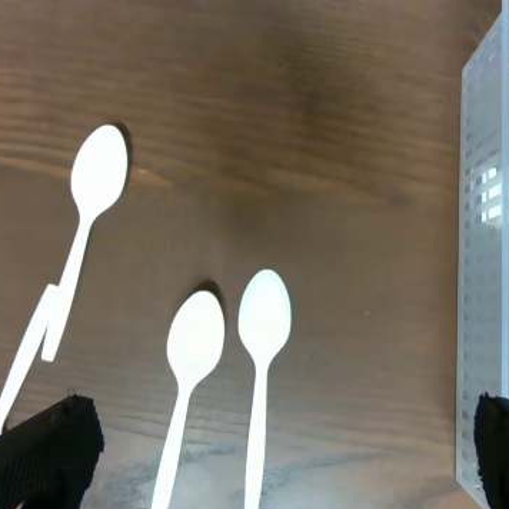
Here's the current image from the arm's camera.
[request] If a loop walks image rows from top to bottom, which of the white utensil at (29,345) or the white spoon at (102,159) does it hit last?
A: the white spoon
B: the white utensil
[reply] B
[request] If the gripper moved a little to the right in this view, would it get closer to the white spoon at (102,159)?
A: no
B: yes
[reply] A
